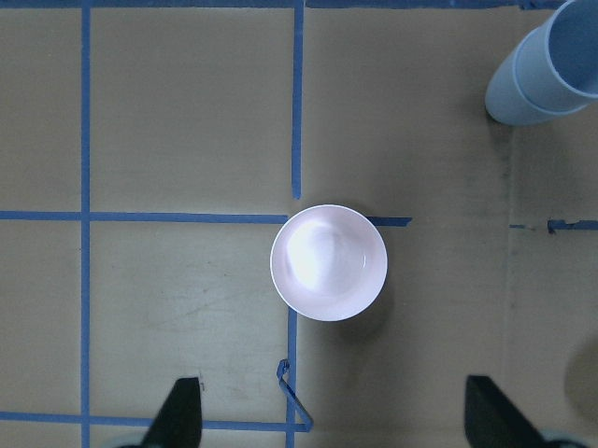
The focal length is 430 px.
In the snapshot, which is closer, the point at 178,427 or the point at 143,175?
the point at 178,427

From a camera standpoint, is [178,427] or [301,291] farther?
[301,291]

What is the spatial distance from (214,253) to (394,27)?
32.1 centimetres

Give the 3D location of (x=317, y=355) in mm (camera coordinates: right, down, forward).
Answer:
(16, 150, 492)

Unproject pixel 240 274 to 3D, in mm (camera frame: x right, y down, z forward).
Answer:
(-71, 59, 491)

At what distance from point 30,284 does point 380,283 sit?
40.0cm

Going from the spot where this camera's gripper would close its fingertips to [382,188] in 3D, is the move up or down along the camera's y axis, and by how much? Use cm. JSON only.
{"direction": "up", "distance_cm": 9.8}

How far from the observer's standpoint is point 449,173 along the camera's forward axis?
0.479 m

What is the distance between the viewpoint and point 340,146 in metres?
0.482

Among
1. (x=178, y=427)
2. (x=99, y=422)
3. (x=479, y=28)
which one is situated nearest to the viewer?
(x=178, y=427)

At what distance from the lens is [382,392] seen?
1.611 ft

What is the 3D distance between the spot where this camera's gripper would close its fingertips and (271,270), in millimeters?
292

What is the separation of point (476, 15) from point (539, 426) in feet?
1.524

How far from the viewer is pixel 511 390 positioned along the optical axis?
48.6cm

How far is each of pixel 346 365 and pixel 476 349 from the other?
0.148 metres

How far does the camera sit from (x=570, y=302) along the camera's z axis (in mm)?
480

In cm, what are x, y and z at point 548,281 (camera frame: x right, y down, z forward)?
(27.4, 6.5, 48.0)

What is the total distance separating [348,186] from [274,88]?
13.7 centimetres

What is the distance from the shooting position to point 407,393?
0.490 meters

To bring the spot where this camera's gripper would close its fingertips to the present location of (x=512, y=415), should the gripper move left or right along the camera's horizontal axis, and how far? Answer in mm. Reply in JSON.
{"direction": "right", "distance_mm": 45}

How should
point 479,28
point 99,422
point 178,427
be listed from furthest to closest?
point 99,422, point 479,28, point 178,427

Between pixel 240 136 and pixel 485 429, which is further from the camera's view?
pixel 240 136

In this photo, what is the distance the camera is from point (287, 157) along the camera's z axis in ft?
1.589

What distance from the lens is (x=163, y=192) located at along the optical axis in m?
0.491

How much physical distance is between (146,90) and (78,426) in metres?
0.399

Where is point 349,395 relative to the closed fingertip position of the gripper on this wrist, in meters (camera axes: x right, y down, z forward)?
(0.042, 0.138, 0.332)

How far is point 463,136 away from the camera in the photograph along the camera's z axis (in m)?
0.476
